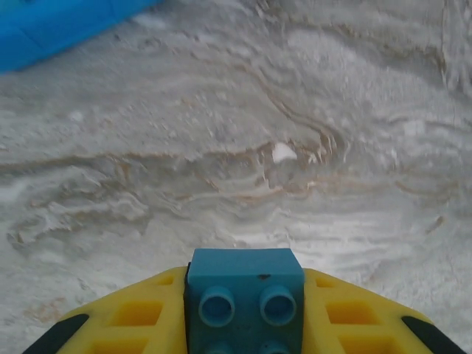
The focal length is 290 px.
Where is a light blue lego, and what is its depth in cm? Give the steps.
Location: (245, 293)
Edges: (185, 301), (302, 301)
Size in the image = 302 - 185 = 117 px
True size ≈ 2.8 cm
Distance = focal length * true size / size in the image = 290 * 2.8 / 117 = 6.9 cm
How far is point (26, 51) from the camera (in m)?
0.220
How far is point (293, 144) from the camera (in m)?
0.258
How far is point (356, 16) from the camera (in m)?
0.300
